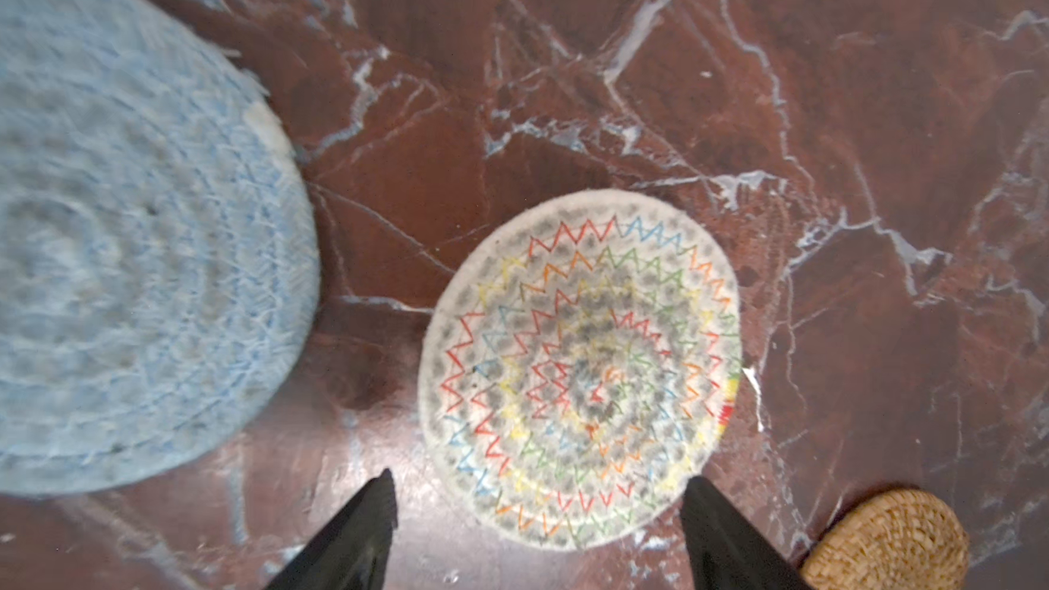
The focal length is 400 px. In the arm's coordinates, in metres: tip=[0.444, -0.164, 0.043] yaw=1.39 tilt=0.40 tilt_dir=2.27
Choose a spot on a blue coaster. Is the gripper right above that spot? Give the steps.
Blue coaster: pixel (124, 262)
Going straight down, the gripper lands at: (512, 444)
Gap right in the picture ≈ -0.085 m
Gap up in the picture ≈ 0.054 m
Picture right, in the arm's axes = (cos(yaw), sin(yaw)) = (cos(1.39), sin(1.39)) = (0.180, 0.984)
Picture up, in the arm's axes = (-sin(yaw), cos(yaw)) = (-0.984, 0.180)
Move = gap right × picture right + gap up × picture up = -0.085 × (0.180, 0.984) + 0.054 × (-0.984, 0.180) = (-0.068, -0.074) m
Goal = tip + move = (0.444, -0.164) + (-0.068, -0.074) = (0.376, -0.238) m
Distance to move = √((-0.068)² + (-0.074)²) = 0.100 m
Lined up (within 0.02 m)? 0.100 ≥ 0.02, so no
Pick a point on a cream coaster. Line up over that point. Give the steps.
Cream coaster: pixel (580, 373)
Going straight down, the gripper lands at: (512, 444)
Gap right in the picture ≈ 0.021 m
Gap up in the picture ≈ 0.018 m
Picture right, in the arm's axes = (cos(yaw), sin(yaw)) = (cos(1.39), sin(1.39)) = (0.180, 0.984)
Picture up, in the arm's axes = (-sin(yaw), cos(yaw)) = (-0.984, 0.180)
Move = gap right × picture right + gap up × picture up = 0.021 × (0.180, 0.984) + 0.018 × (-0.984, 0.180) = (-0.014, 0.024) m
Goal = tip + move = (0.444, -0.164) + (-0.014, 0.024) = (0.430, -0.140) m
Distance to move = √((-0.014)² + 0.024²) = 0.028 m
Lined up before moving (within 0.02 m)? 0.028 ≥ 0.02, so no
